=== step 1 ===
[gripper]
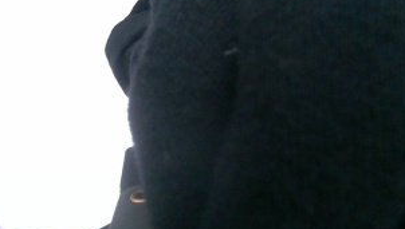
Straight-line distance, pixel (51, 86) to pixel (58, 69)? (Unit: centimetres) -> 2.4
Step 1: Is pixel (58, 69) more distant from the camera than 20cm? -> yes
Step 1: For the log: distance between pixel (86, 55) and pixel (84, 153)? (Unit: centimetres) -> 12.5
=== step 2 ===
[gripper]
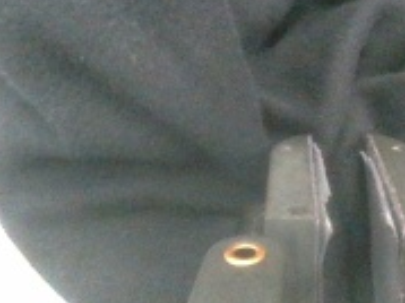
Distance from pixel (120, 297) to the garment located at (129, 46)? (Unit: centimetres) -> 5.4
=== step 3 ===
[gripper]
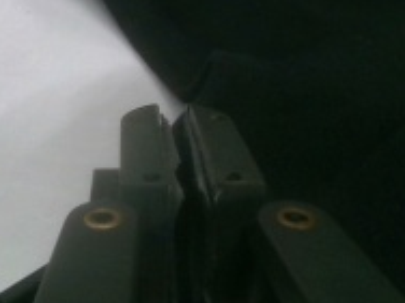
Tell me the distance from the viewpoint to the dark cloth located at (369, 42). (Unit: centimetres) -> 20.4
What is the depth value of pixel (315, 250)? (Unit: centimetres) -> 7.0
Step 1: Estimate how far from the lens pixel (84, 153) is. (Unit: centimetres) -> 31.6
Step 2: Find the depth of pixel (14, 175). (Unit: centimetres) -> 10.7
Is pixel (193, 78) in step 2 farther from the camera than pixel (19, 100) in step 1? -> no
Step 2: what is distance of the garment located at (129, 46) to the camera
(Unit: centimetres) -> 9.8
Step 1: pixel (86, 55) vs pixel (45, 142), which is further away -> pixel (86, 55)
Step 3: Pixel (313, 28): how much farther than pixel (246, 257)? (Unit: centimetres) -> 11.4
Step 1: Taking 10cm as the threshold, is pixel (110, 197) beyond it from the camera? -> yes
